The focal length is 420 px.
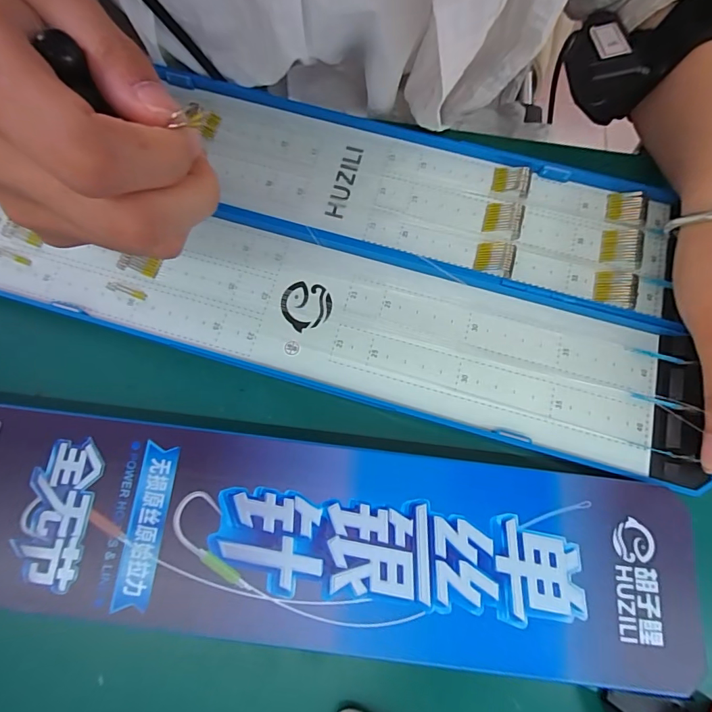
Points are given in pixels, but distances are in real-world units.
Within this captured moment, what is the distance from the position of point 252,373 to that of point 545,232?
194 millimetres

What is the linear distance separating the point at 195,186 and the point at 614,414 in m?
0.235

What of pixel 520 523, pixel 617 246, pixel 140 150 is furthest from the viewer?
pixel 617 246

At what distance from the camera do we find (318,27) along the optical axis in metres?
0.210

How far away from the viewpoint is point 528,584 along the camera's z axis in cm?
19.4

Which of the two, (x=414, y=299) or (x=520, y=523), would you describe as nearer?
(x=520, y=523)

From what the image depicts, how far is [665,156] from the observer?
10.70 inches

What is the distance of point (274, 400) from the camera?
22.4cm

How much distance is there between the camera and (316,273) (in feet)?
0.806

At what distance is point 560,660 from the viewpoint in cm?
18.7

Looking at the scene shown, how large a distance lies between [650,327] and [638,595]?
0.141 meters

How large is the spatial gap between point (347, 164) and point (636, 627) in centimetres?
28.2

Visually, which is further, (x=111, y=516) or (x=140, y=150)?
(x=111, y=516)

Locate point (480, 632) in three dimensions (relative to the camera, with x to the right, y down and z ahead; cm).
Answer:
(5.2, 12.0, 18.6)

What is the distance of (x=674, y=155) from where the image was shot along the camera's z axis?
26.3 centimetres

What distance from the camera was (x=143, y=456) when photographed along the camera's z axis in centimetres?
18.7

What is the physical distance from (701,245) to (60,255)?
33.8 centimetres

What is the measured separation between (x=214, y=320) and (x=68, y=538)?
0.410 feet

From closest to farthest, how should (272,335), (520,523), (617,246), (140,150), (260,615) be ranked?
(140,150), (260,615), (520,523), (272,335), (617,246)

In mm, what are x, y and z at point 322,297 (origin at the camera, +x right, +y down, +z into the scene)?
(-21, -33, 242)

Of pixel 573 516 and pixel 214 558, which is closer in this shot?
pixel 214 558

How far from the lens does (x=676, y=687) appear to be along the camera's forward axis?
190 mm

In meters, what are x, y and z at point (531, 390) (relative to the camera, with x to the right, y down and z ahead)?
(0.093, 0.019, 0.241)
